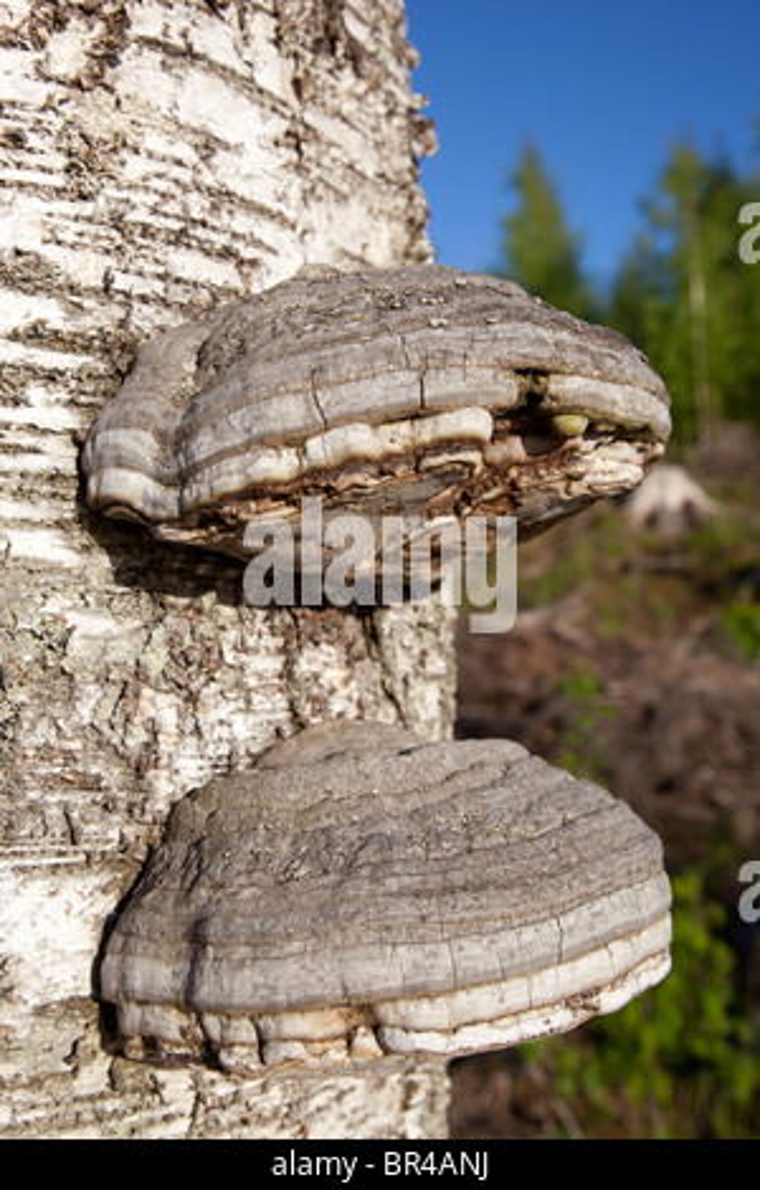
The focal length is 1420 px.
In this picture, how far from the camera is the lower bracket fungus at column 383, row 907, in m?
0.45 metres.
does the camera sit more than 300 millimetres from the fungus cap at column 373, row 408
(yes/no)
Yes.
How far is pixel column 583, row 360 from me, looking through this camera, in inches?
18 inches.
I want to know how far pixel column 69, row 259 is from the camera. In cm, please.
53 centimetres.
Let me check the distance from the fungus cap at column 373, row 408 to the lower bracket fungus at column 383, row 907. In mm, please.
158 millimetres.
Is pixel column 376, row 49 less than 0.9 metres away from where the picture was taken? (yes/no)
Yes.
